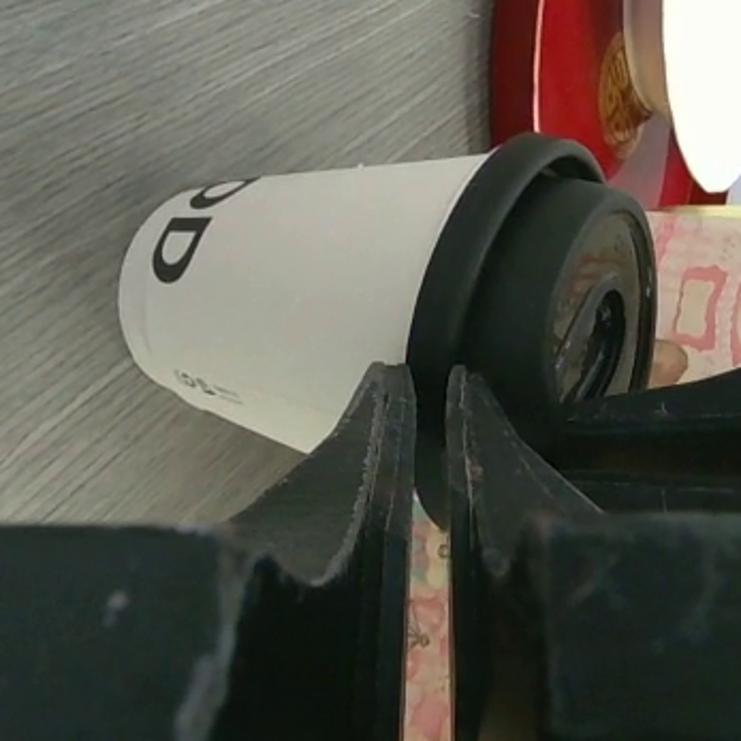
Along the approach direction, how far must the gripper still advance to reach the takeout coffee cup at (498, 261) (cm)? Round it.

2

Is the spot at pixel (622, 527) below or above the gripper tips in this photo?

below

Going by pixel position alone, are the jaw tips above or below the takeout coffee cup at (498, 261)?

below

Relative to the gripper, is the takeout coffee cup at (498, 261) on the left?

nope

